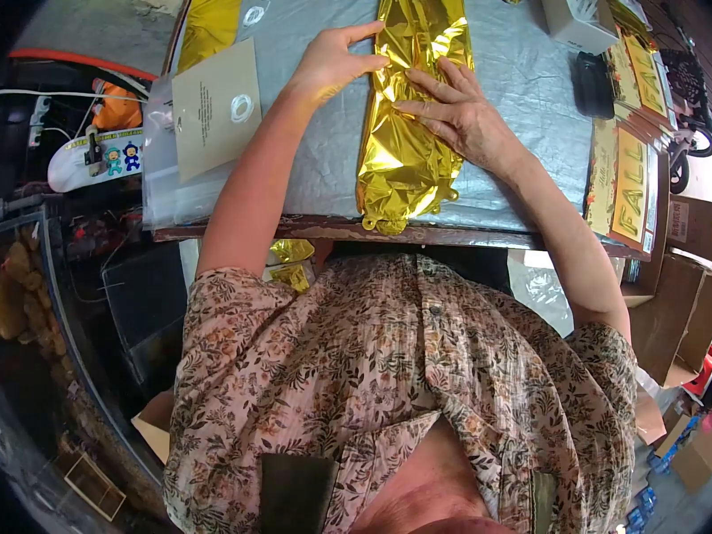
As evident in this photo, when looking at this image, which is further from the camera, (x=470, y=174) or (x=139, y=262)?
(x=139, y=262)

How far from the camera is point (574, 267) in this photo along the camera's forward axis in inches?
9.19

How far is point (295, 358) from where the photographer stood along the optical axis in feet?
0.806

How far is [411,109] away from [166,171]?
0.393 m

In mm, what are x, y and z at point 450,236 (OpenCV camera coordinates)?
(115, -36, 318)

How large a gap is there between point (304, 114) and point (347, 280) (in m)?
0.222

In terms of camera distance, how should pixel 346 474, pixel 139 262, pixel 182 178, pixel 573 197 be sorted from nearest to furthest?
pixel 346 474, pixel 573 197, pixel 182 178, pixel 139 262

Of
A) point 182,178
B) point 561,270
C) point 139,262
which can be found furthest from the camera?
point 139,262

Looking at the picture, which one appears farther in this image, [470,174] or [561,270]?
[470,174]

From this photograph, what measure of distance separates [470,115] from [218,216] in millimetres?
283

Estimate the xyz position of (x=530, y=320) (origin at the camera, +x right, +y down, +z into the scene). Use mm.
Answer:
(216, 67, 287)

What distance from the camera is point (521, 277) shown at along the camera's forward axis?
1027mm

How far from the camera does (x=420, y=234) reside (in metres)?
0.324

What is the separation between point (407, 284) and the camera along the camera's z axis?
343 millimetres

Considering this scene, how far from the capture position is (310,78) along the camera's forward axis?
22.4 cm

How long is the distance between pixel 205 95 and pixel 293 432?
1.501 feet

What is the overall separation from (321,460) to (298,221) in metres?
0.285

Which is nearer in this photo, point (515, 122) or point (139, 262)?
point (515, 122)

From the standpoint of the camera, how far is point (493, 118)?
24.4 centimetres

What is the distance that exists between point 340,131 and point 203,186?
0.740 ft

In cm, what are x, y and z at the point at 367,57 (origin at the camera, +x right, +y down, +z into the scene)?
(1.0, -23.9, 24.6)

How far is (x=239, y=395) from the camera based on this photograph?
184 mm

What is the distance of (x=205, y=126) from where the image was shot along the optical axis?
13.03 inches
